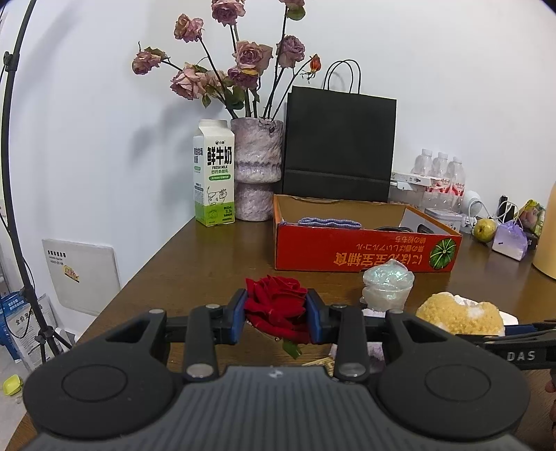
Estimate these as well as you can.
> Measured side to side, is the milk carton @ (x=214, y=173) larger than 7.1 centimeters? Answer in JSON.
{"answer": true}
> How far is the milk carton @ (x=214, y=173) located from the black paper bag @ (x=339, y=146)? Give it in cm. Answer in JSON.
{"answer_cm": 28.8}
